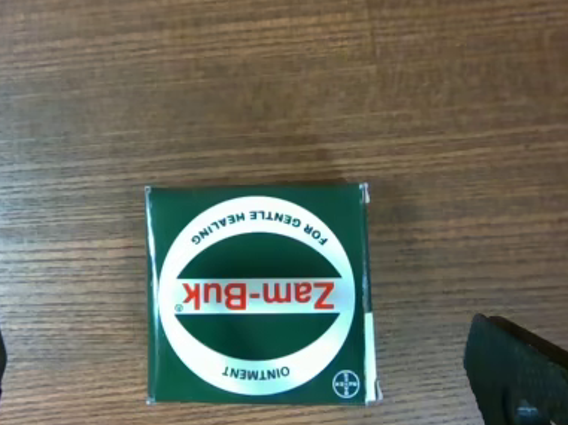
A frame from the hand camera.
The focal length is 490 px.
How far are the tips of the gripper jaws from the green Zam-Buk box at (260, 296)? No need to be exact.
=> 5 centimeters
